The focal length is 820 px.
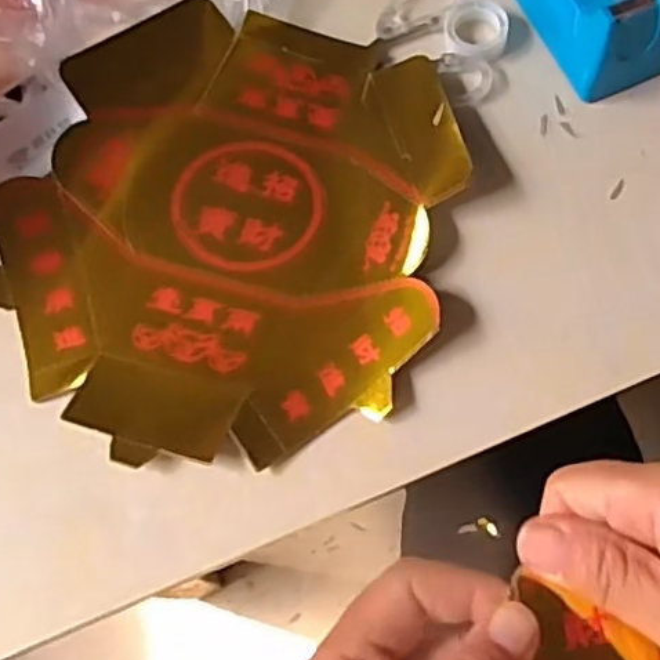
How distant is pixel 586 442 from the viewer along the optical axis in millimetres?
513

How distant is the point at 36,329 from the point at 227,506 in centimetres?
13.3

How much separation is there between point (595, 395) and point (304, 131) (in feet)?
0.678

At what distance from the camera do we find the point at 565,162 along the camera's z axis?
420 mm

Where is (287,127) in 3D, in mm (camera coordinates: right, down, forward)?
(-23, -110, 445)

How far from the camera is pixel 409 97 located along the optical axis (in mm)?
430

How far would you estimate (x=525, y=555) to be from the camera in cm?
27.1

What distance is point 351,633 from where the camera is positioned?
10.46 inches

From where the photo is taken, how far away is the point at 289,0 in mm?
474

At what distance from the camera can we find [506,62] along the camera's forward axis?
17.49 inches

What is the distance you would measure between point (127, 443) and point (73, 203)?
129mm

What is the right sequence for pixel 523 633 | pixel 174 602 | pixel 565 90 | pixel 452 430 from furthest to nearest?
pixel 174 602, pixel 565 90, pixel 452 430, pixel 523 633

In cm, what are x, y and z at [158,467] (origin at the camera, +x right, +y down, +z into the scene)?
(-7.7, 6.2, 40.0)

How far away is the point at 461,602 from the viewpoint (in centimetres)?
27.3

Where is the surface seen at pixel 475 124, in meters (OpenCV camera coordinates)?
(0.079, -0.111, 0.432)

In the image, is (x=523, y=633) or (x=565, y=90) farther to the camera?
(x=565, y=90)

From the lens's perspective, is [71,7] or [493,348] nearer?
[493,348]

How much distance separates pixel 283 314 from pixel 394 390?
0.069 meters

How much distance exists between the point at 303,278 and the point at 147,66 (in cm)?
15.1

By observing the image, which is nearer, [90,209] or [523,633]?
[523,633]

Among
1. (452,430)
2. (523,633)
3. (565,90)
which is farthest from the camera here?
(565,90)

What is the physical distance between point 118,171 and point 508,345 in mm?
223

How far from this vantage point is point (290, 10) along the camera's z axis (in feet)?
1.559
